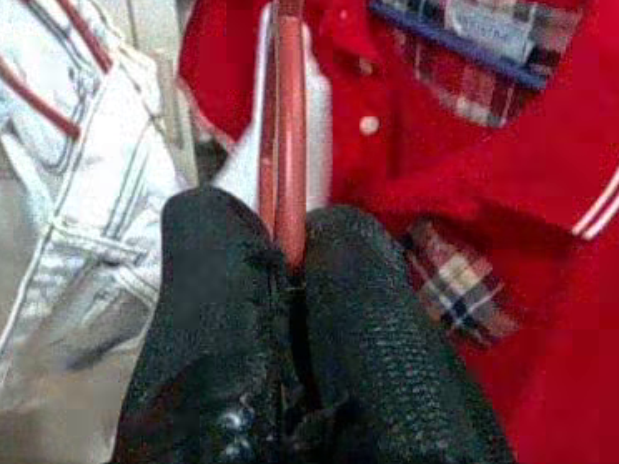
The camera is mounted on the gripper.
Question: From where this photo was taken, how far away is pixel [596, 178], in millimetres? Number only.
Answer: 309

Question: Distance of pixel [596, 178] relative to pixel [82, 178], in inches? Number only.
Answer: 9.1

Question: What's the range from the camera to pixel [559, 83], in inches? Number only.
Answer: 12.1

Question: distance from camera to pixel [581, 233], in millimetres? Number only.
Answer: 319

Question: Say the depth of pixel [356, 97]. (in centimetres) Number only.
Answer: 42.4

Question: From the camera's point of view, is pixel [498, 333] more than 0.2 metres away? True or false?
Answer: True

